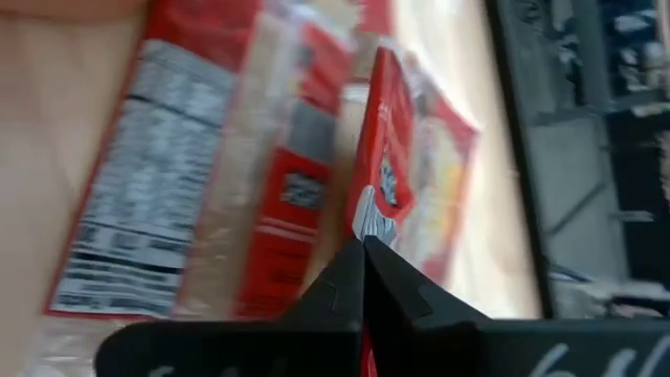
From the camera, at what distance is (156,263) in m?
0.138

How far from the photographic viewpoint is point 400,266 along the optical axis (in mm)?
81

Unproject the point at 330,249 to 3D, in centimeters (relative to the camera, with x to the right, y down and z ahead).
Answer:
(-0.1, 3.5, 19.9)

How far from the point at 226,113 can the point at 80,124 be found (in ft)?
0.189

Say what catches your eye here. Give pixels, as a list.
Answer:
- popcorn bag [403,168]

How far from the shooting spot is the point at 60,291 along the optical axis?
119mm

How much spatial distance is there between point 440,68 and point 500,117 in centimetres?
12.0

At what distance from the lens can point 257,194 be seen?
170mm

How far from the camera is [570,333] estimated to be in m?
0.035

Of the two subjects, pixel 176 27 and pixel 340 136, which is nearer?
pixel 176 27

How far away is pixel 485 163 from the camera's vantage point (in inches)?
14.33

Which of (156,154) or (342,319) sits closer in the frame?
(342,319)

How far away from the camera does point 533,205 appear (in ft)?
1.403

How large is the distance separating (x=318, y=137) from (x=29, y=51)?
0.129 meters

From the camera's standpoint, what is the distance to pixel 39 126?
0.121 meters

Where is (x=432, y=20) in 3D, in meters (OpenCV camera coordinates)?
(0.094, -0.159, 0.315)

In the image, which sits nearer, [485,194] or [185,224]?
[185,224]

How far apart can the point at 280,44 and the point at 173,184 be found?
0.311ft
